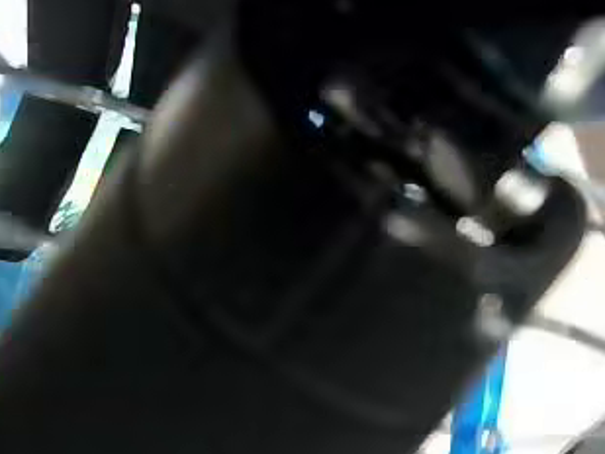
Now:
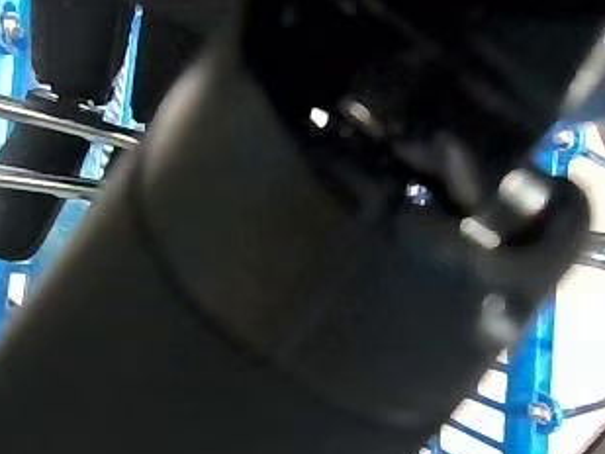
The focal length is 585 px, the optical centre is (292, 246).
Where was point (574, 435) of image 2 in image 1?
hidden
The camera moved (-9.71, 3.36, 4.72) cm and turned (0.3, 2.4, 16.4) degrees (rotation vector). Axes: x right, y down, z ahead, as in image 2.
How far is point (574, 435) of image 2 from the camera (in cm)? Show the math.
Match in image 1: hidden, so can't triangulate
Depth ≈ 72.2 cm
